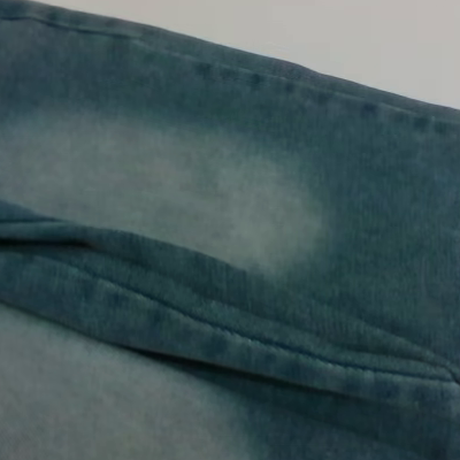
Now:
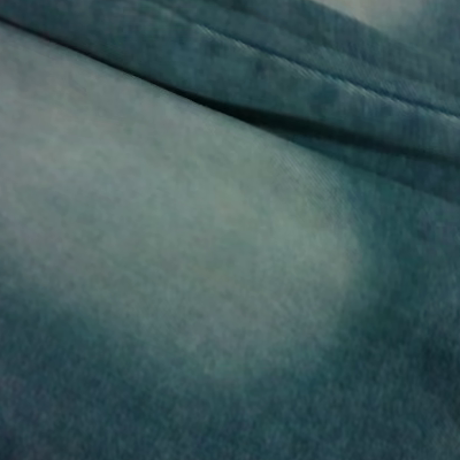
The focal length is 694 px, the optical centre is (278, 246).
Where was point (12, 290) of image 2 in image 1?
out of view
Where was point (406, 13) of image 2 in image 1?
[301, 249]
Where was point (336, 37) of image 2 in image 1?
[230, 285]
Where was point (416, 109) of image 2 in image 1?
[299, 352]
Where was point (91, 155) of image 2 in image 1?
[3, 396]
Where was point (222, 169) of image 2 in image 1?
[126, 405]
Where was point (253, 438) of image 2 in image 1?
out of view
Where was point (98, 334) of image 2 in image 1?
out of view
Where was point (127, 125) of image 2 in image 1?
[39, 366]
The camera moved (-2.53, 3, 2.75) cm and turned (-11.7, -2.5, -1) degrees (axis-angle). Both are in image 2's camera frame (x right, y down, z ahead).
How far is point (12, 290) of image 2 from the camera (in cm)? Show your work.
Match in image 1: out of view, so can't triangulate
Depth by eye ≈ 21.5 cm
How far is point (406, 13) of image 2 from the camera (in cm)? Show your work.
Match in image 1: (301, 249)
Lens distortion: small
Without the rotation = (301, 249) rotated by (11.7, 2.5, 1) degrees = (333, 106)
Parallax in y = 106 − 13 = 93 px
Pixels from centre = 106 − 246 = -140 px
Depth = (focal length × move down − pixels from centre × move ahead) ÷ parallax = (694 × 3 − (-140) × 2.75) ÷ 93 = (2082 − (-385)) ÷ 93 = 2467 ÷ 93 = 26.5 cm
